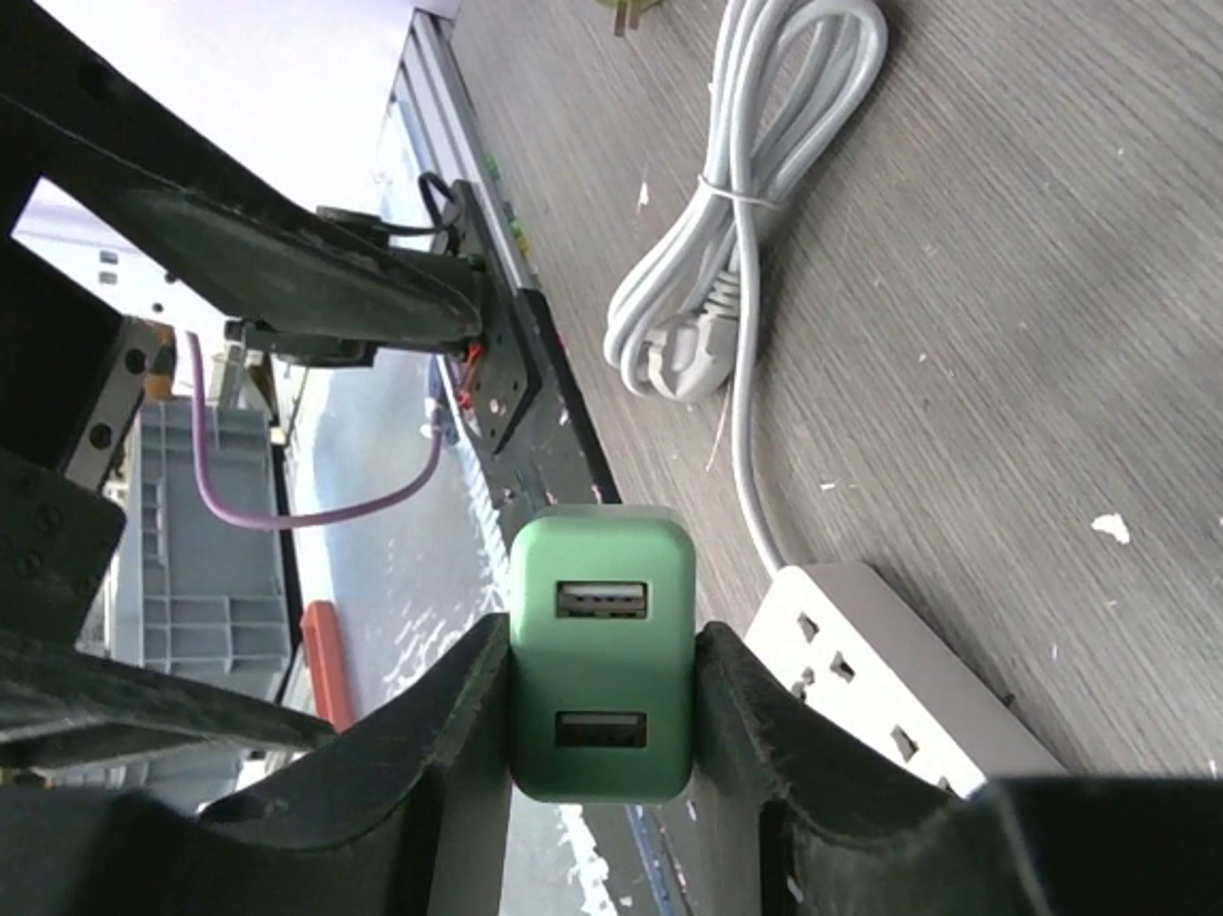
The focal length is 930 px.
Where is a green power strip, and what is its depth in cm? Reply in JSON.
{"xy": [602, 556], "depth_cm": 12.3}
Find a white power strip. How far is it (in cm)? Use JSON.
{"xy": [842, 641], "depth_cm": 27.7}
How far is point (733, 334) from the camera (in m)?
0.356
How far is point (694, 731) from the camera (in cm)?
12.5
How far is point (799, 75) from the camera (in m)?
0.323
